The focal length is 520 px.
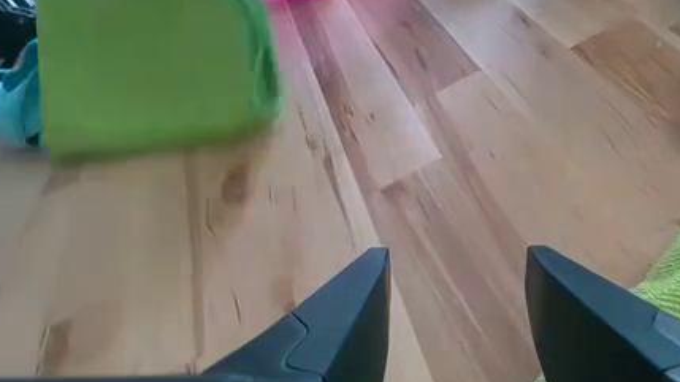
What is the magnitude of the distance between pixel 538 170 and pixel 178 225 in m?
0.197

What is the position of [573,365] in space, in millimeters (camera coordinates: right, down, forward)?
(37, 28, 78)

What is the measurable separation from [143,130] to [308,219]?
162 mm

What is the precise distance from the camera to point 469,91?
0.272m

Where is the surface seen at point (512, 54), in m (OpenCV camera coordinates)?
(0.097, -0.077, 0.277)

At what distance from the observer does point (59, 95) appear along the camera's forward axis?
0.370 metres

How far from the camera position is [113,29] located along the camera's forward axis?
0.342 m

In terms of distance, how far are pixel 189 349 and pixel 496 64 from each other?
0.211 metres

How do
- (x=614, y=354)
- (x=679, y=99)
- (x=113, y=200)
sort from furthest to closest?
(x=113, y=200) → (x=679, y=99) → (x=614, y=354)

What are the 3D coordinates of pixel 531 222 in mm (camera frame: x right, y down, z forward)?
(78, 13, 201)

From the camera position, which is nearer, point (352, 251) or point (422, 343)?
point (422, 343)

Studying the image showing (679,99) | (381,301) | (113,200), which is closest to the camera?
(381,301)

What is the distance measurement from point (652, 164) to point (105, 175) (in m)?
0.338

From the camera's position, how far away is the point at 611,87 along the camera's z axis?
22.9 centimetres

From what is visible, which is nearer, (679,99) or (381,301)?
(381,301)

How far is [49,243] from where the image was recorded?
34.5cm

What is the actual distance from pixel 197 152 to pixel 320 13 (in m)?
0.152

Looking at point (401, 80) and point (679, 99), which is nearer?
point (679, 99)

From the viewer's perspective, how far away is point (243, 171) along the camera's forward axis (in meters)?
0.310

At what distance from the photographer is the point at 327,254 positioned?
0.785 ft

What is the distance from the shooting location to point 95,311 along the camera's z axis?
0.928 feet

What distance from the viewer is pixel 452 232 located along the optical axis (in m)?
0.216

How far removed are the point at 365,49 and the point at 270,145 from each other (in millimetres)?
93
